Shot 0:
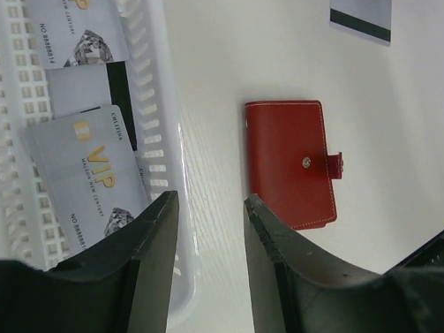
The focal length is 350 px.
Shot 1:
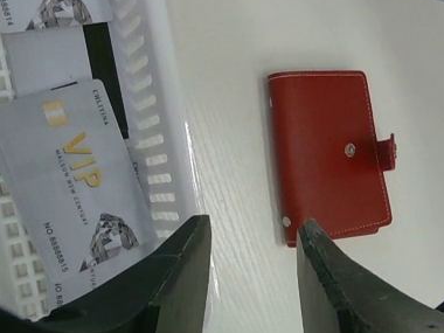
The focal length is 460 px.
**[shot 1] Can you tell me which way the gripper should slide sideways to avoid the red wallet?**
left

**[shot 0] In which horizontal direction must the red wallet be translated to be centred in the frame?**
left

